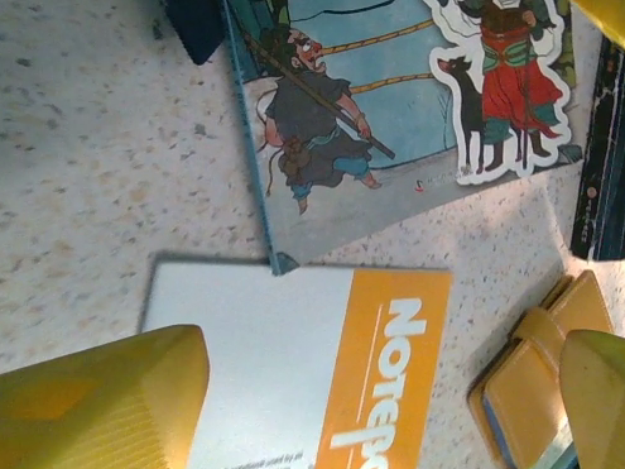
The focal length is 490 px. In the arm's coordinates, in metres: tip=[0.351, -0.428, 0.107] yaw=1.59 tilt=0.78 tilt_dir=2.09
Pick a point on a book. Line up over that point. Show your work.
Book: at (323, 352)
Where the gripper would land: (204, 251)
Gap right in the image ≈ 0.046 m
Gap up in the image ≈ -0.050 m
Image right, in the arm's axes = (cos(yaw), sin(yaw)) = (cos(1.59), sin(1.59)) = (-0.019, 1.000)
Image up, in the arm's axes = (-sin(yaw), cos(yaw)) = (-1.000, -0.019)
Move = gap right × image right + gap up × image up = 0.046 × (-0.019, 1.000) + (-0.050) × (-1.000, -0.019) = (0.049, 0.047) m
Target = tip + move = (0.351, -0.428) + (0.049, 0.047) = (0.400, -0.381) m
Length of the move = √(0.049² + 0.047²) = 0.068 m
Lined up to begin with (within 0.02 m)? 0.068 ≥ 0.02, so no
